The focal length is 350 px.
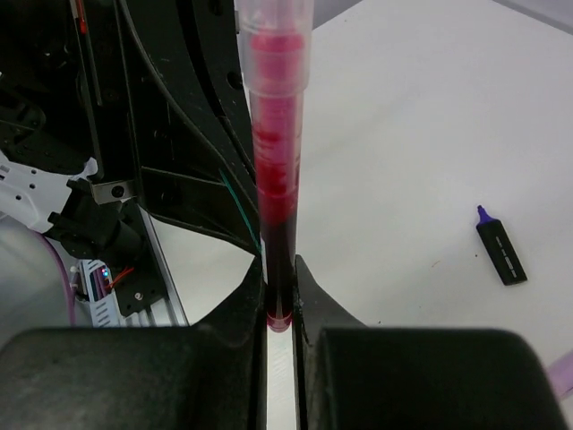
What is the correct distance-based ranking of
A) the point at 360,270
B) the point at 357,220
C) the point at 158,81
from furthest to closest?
the point at 357,220 → the point at 360,270 → the point at 158,81

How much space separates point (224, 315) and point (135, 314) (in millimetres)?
460

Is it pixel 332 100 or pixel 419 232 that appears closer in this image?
pixel 419 232

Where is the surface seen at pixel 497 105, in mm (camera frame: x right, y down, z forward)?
(306, -159, 499)

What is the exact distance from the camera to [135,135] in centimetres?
15.1

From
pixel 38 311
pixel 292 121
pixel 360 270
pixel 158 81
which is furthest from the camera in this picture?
pixel 38 311

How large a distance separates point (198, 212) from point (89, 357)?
0.13 metres

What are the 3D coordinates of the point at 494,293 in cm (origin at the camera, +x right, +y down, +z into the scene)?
(23.0, 8.5, 37.9)

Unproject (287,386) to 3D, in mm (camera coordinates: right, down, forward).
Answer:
(3, 191, 390)

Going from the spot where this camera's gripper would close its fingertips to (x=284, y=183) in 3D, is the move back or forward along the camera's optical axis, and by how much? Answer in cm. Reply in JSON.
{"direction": "back", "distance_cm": 6.7}

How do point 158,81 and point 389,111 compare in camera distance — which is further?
point 389,111

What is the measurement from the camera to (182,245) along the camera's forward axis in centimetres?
52.8

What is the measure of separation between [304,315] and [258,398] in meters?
0.03

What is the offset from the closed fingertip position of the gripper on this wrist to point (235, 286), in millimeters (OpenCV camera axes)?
(-64, 74, 321)

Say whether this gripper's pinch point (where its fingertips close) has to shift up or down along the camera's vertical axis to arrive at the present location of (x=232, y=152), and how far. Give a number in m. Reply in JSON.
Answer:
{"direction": "up", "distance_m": 0.045}

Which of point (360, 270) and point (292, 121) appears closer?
point (292, 121)

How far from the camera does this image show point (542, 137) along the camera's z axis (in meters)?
0.46

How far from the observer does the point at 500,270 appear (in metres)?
0.38

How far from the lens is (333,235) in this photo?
1.535 feet

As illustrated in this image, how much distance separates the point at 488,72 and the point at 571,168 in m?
0.20

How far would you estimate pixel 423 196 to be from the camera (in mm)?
459

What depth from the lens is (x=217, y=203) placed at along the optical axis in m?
0.15

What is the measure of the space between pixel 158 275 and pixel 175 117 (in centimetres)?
39.2

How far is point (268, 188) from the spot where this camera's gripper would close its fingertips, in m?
0.07

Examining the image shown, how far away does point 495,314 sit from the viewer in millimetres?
369

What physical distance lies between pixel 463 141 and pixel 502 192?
3.68 inches

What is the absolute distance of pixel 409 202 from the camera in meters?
0.46
